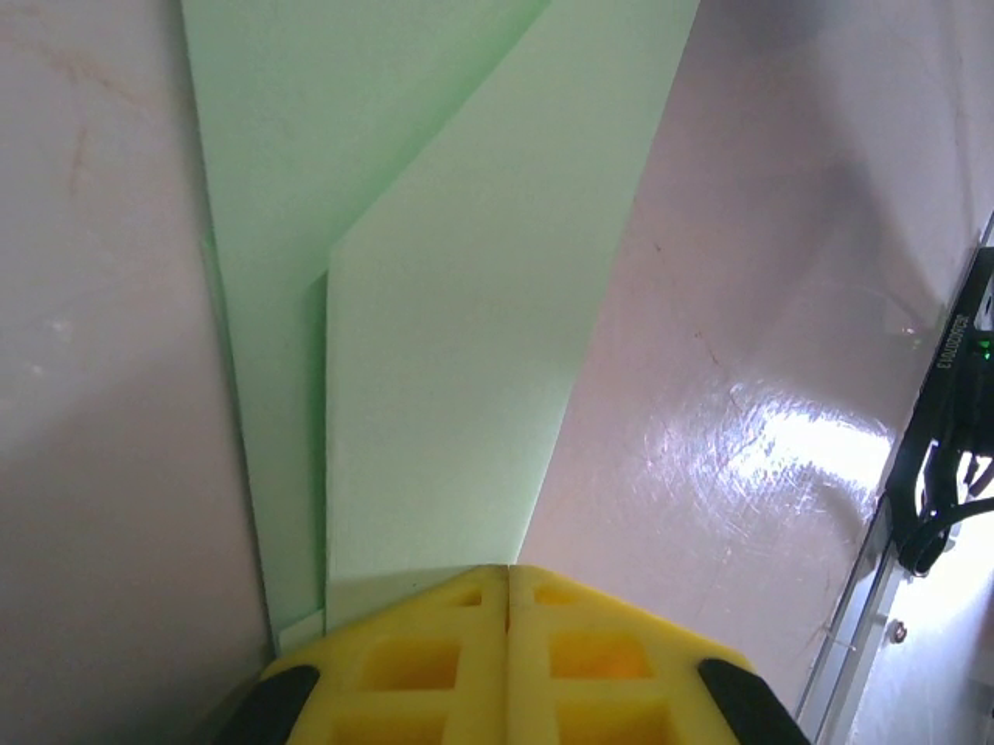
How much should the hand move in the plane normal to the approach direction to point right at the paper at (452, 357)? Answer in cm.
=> left 1 centimeter, up 4 centimeters
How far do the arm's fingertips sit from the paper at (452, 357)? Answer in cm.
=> about 4 centimeters
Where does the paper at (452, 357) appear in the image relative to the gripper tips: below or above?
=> above
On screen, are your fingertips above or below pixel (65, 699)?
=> above
